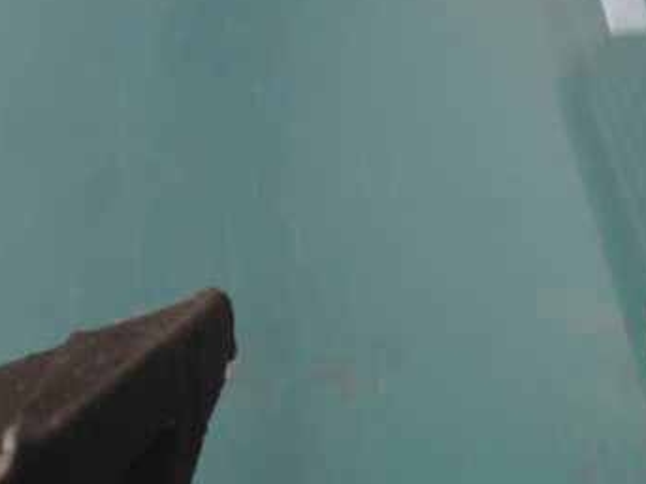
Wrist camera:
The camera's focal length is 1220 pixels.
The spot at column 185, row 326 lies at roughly 5.3 inches from the camera.
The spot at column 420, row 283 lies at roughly 15.8 inches from the camera.
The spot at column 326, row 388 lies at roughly 14.8 inches from the camera.
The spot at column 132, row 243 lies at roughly 16.4 inches from the camera.
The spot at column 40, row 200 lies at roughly 17.0 inches from the camera.
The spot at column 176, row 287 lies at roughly 15.9 inches from the camera.
